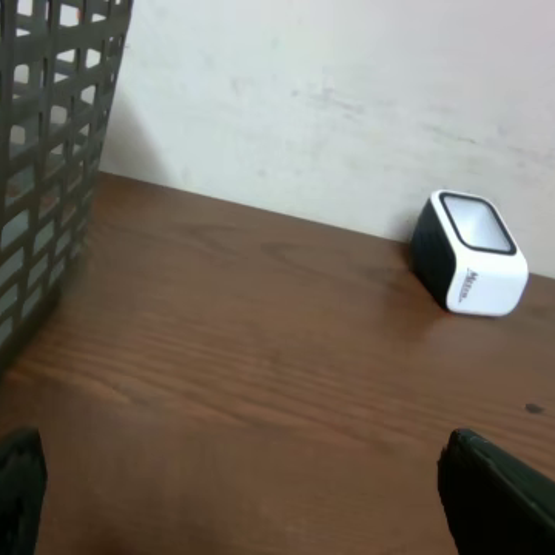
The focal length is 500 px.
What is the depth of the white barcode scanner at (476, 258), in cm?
50.4
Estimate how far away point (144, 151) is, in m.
0.598
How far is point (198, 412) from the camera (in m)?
0.328
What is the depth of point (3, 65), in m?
0.180
